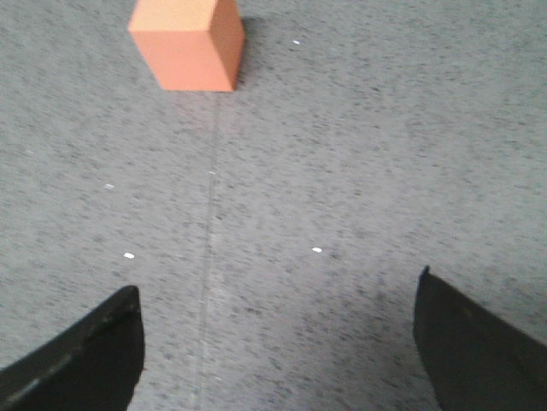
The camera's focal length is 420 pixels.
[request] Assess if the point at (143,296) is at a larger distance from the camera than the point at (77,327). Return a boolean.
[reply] true
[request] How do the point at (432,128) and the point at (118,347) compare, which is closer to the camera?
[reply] the point at (118,347)
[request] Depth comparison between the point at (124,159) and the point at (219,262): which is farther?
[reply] the point at (124,159)
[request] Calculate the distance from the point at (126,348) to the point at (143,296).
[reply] 173 mm
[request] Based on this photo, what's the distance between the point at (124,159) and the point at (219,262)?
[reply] 116 mm
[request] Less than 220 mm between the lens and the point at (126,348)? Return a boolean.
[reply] true
